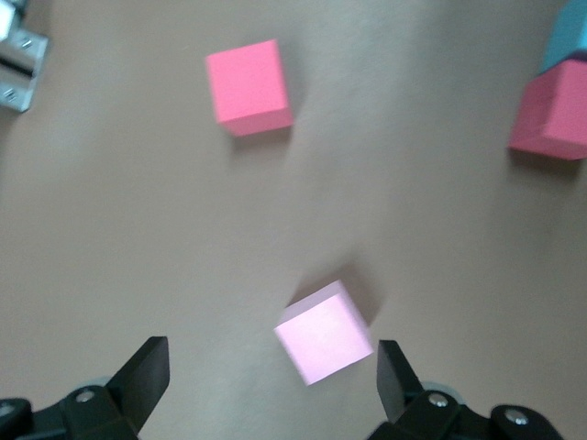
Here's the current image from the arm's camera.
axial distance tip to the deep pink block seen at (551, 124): 13 centimeters
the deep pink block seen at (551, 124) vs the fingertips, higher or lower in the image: Higher
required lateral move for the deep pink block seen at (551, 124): Right
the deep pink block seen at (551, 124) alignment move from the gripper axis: 22 centimeters right, then 13 centimeters up
